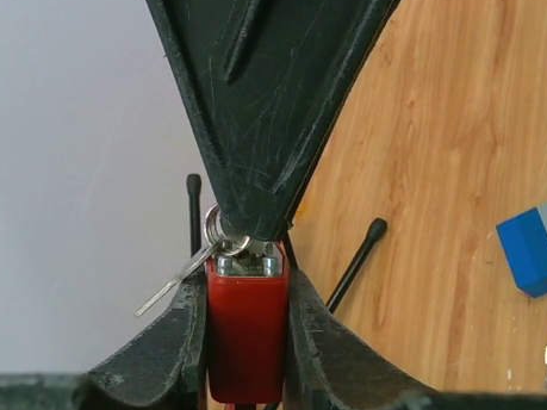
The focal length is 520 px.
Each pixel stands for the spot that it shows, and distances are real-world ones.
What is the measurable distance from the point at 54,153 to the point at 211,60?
0.686 m

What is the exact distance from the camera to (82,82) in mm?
757

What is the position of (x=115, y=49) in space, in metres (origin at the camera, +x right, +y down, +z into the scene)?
(-0.247, -0.241, 0.796)

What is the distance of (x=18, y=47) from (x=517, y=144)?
0.646 meters

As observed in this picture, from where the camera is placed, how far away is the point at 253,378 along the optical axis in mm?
113

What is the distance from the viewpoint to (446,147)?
593 mm

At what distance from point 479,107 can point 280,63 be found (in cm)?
53.2

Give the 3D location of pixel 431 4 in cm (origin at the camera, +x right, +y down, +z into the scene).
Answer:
(21.5, -27.3, 71.1)

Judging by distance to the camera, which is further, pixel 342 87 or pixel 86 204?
pixel 86 204

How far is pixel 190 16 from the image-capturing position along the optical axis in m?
0.102

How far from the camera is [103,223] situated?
752 millimetres

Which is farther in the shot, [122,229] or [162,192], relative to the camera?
[162,192]

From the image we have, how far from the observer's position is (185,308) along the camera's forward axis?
10.6 centimetres

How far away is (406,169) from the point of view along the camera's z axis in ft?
2.044

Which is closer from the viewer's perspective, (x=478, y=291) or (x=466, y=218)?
(x=478, y=291)

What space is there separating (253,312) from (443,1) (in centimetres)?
69.3

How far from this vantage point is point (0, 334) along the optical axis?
25.59 inches

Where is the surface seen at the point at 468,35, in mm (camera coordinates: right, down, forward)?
(237, -206, 636)

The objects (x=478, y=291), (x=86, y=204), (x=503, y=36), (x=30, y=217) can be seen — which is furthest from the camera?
(x=86, y=204)

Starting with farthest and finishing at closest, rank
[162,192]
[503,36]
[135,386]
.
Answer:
[162,192] → [503,36] → [135,386]

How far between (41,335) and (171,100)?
0.413 m

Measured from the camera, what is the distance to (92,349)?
2.365ft

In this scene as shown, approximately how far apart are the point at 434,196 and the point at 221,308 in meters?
0.505
